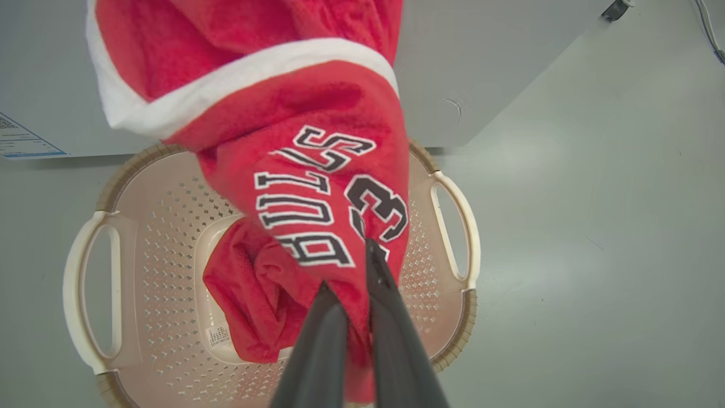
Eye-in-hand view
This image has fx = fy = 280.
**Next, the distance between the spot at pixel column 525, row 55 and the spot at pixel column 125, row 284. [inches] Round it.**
16 inches.

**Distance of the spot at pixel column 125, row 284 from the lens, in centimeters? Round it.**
22 centimeters.

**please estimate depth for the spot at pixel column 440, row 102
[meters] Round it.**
0.31 meters.

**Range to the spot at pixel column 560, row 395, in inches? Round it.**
14 inches.

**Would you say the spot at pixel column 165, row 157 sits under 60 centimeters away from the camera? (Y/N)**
Y.

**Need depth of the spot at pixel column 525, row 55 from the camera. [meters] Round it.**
0.25 meters.

